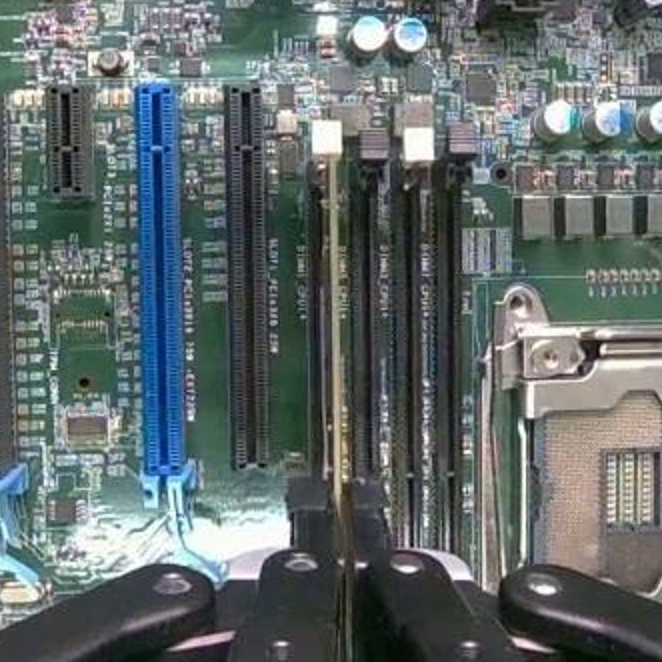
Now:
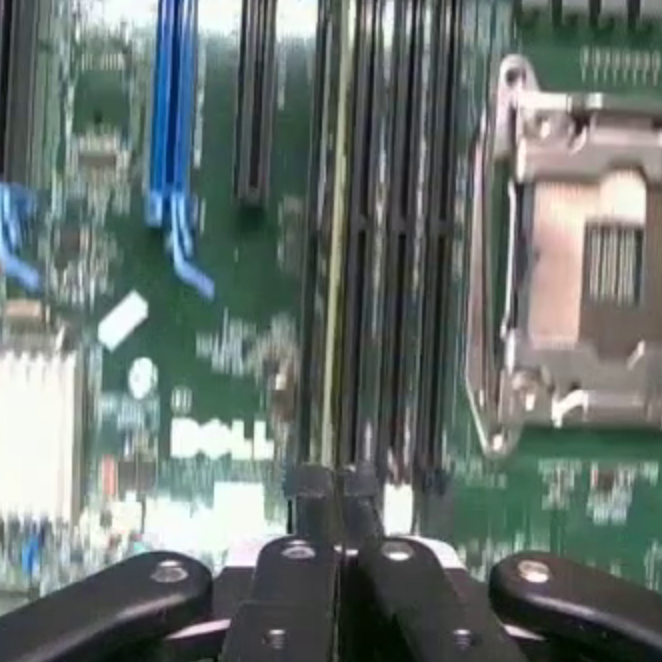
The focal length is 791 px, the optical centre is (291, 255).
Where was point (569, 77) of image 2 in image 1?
[575, 294]
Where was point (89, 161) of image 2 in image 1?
[78, 426]
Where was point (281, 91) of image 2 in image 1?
[273, 339]
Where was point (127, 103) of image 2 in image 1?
[113, 365]
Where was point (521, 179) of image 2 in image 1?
[531, 414]
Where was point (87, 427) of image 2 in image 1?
out of view
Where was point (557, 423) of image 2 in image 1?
hidden
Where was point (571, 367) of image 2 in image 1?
hidden
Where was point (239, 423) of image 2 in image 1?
out of view
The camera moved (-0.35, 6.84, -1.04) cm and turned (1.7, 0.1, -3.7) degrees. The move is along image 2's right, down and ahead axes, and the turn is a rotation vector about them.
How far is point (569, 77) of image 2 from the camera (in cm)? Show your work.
In image 1: (575, 294)
Lens distortion: small
With the camera's turn undone = (575, 294) rotated by (-1.7, -0.1, 3.7) degrees = (570, 336)
Parallax in y = 336 - 77 = 259 px
Pixels from centre = 336 - 255 = 81 px
Depth = (focal length × move down - pixels from centre × move ahead) / parallax = (791 × 6.84 - 81 × (-1.04)) / 259 = (5410.44 - (-84.24)) / 259 = 5494.68 / 259 = 21.2 cm
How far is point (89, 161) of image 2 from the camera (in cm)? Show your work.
In image 1: (78, 426)
Lens distortion: small
With the camera's turn undone = (78, 426) rotated by (-1.7, -0.1, 3.7) degrees = (64, 437)
Parallax in y = 437 - 161 = 276 px
Pixels from centre = 437 - 255 = 182 px
Depth = (focal length × move down - pixels from centre × move ahead) / parallax = (791 × 6.84 - 182 × (-1.04)) / 276 = (5410.44 - (-189.28)) / 276 = 5599.72 / 276 = 20.3 cm
